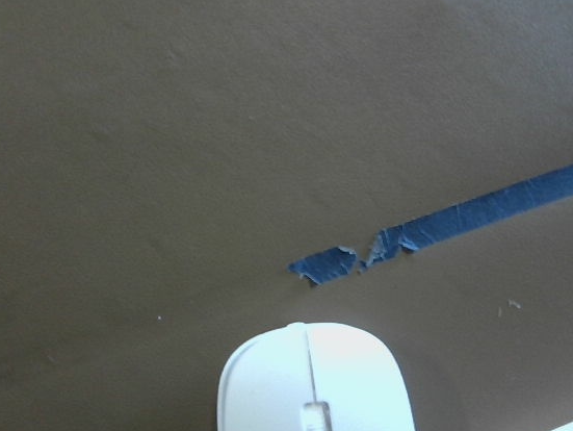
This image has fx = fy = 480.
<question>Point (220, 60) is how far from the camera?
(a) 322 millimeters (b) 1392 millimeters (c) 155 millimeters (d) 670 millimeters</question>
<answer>c</answer>
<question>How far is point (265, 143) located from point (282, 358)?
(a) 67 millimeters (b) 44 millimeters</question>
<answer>a</answer>
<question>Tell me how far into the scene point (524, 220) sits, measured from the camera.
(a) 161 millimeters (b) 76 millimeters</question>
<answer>a</answer>
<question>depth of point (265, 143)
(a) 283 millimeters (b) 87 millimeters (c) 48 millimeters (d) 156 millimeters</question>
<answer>d</answer>
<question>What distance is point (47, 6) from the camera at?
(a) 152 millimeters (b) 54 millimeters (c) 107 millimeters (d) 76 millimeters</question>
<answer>a</answer>
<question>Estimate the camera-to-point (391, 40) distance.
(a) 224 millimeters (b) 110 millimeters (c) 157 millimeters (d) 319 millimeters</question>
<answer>c</answer>
